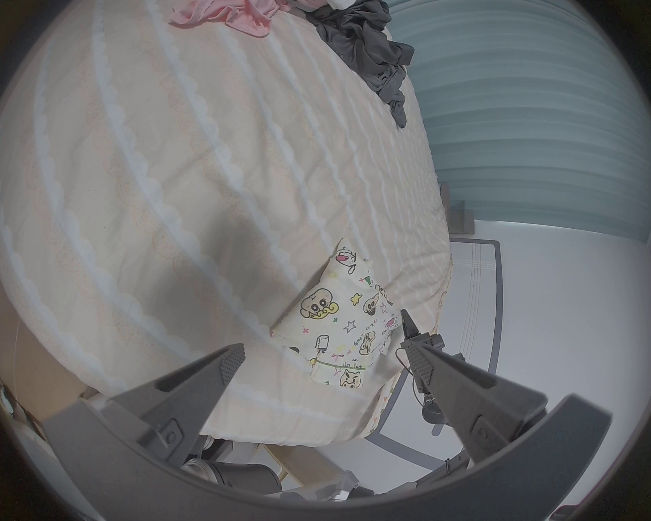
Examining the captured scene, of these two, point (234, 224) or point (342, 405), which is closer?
point (234, 224)

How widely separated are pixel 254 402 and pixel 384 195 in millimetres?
476

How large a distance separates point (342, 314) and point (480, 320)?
1.023m

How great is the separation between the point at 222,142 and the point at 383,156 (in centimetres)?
38.0

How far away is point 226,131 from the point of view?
0.470 feet

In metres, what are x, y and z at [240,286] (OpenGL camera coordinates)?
(-0.091, -0.028, -0.178)

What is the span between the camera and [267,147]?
0.591ft

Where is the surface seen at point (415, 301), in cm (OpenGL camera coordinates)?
(31.8, -14.6, -57.7)

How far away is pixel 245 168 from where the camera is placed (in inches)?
6.56

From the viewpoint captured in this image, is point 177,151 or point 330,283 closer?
point 177,151

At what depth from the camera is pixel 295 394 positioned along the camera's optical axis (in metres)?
0.249

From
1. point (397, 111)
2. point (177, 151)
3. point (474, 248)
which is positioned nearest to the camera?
point (177, 151)

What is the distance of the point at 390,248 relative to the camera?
0.448 metres

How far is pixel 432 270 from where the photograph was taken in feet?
2.232

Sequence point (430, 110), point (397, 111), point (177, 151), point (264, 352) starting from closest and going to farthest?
point (177, 151)
point (264, 352)
point (397, 111)
point (430, 110)

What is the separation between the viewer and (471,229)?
3.865ft

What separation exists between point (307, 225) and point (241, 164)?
0.369 ft

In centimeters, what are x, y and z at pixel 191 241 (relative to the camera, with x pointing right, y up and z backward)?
(-12.2, 1.7, -13.8)

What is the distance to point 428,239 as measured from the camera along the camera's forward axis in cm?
72.7

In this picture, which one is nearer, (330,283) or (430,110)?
(330,283)

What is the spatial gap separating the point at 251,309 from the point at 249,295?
0.017m

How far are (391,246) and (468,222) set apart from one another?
4.333 feet

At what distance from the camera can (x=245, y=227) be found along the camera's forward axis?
17.6 centimetres
